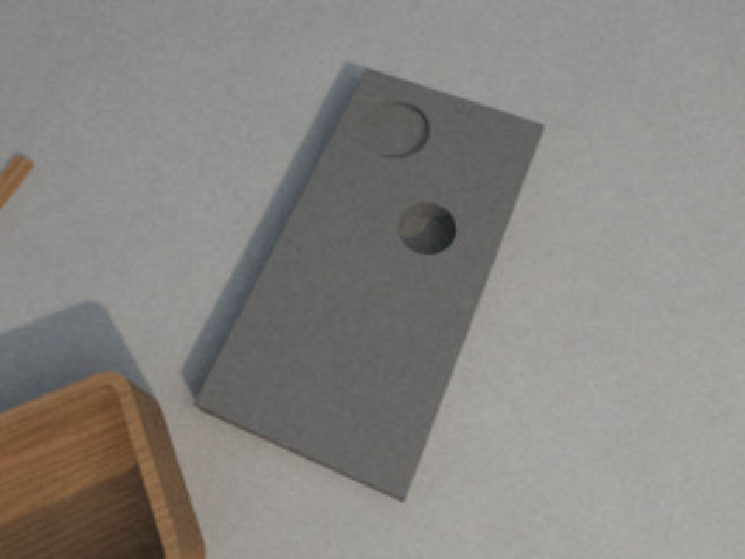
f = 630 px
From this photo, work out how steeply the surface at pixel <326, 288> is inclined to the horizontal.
Approximately 0 degrees
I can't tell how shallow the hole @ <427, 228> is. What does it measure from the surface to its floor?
Approximately 14 millimetres
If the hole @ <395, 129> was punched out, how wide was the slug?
Approximately 33 millimetres
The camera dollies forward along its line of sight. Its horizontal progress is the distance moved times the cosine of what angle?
Approximately 68 degrees
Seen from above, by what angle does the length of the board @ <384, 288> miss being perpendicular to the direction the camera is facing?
Approximately 68 degrees
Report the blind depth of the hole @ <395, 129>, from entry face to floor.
Approximately 4 millimetres
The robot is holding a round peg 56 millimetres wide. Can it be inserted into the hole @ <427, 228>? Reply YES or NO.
NO
